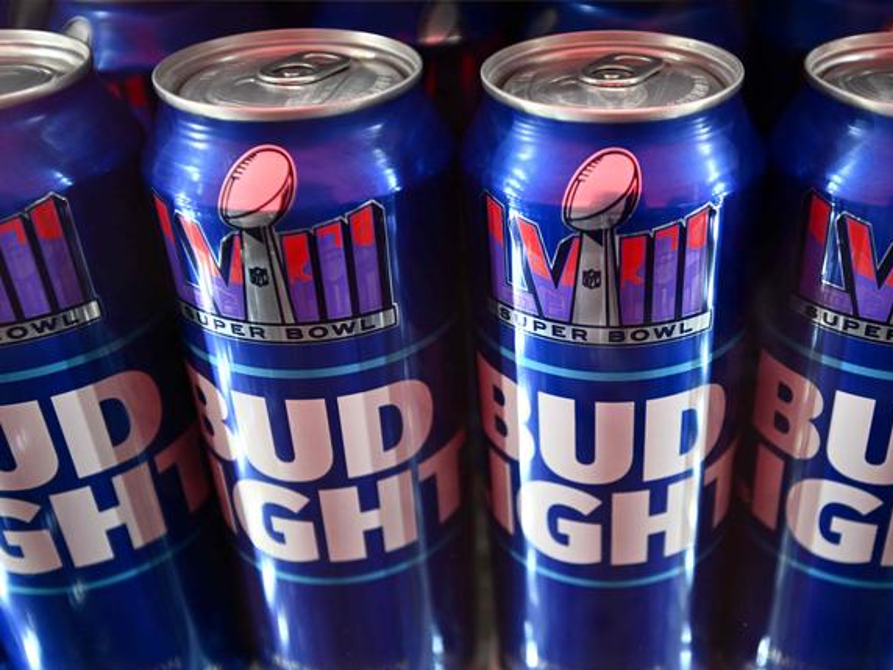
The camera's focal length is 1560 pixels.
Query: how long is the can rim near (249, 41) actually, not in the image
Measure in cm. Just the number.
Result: 6.3
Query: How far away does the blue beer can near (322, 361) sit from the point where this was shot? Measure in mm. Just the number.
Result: 358
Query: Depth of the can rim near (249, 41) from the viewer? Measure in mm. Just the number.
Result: 381
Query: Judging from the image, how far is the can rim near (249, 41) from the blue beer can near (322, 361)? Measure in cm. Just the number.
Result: 8.4
